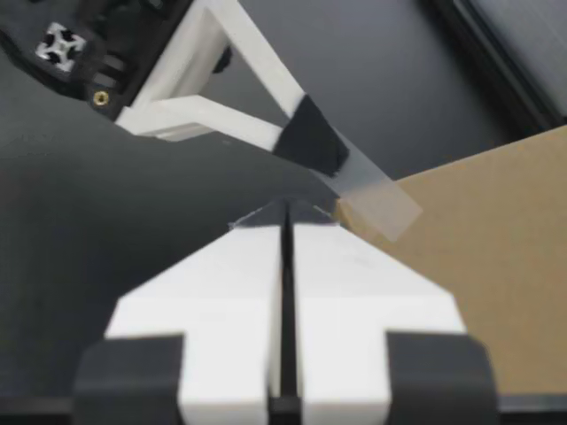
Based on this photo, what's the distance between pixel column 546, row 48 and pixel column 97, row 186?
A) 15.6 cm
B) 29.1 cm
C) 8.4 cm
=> B) 29.1 cm
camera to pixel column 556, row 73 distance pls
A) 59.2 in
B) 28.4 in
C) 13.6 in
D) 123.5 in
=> C) 13.6 in
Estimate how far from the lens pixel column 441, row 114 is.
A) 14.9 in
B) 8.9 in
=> A) 14.9 in
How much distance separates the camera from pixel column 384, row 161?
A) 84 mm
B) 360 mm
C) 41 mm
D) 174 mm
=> B) 360 mm
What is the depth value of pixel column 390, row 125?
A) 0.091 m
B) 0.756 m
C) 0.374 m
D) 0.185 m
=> C) 0.374 m
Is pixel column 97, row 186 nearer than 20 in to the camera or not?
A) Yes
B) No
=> A) Yes
